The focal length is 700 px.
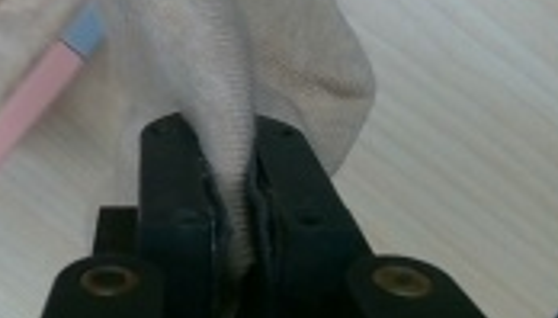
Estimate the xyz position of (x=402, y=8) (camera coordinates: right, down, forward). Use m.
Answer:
(0.054, -0.068, 0.323)

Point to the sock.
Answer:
(184, 17)

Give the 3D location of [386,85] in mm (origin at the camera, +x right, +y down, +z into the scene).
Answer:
(46, -33, 324)

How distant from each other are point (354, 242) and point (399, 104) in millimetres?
251

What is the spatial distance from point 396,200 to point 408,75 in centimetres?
5.6

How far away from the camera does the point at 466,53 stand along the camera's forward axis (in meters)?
0.330

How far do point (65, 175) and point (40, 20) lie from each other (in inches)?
3.18

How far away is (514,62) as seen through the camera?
1.098 feet

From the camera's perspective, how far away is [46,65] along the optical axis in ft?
0.698

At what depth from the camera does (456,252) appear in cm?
33.4

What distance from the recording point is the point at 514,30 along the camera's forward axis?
0.334 meters

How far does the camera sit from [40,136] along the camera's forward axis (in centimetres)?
29.5

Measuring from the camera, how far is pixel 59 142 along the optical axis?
29.7 cm

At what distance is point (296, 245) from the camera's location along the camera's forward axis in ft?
0.258
